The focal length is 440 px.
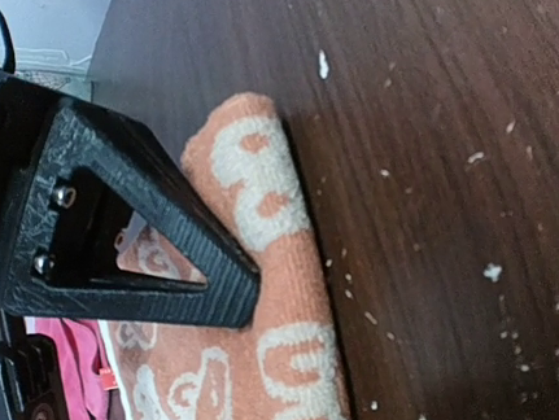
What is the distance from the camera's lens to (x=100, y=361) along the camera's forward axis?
38.5cm

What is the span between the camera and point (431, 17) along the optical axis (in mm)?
90

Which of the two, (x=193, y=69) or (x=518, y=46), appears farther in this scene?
(x=193, y=69)

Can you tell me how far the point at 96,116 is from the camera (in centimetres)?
11.2

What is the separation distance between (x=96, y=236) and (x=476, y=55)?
12.1 centimetres

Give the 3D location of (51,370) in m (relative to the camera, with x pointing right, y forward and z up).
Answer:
(-0.092, 0.149, -0.061)

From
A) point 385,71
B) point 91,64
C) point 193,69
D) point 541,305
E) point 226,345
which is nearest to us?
point 541,305

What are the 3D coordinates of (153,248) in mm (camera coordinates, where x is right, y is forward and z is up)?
(-52, 175, -15)

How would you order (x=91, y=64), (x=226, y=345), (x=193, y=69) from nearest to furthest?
(x=226, y=345) → (x=193, y=69) → (x=91, y=64)

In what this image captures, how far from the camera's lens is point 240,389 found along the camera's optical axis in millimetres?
123

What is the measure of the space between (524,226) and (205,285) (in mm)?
82

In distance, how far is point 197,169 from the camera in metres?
0.137

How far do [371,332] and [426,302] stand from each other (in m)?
0.019

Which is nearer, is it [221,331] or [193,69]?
[221,331]

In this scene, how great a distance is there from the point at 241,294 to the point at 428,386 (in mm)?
53

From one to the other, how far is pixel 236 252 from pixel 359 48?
0.063 meters

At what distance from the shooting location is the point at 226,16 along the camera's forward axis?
18.0cm

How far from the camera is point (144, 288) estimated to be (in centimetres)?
11.6

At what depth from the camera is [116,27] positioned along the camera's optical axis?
40.9cm

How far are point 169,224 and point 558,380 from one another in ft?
0.318

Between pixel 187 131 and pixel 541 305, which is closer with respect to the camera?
pixel 541 305

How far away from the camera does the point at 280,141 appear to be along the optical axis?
0.125 m

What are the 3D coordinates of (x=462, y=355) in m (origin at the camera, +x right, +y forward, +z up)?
(0.037, 0.080, -0.029)
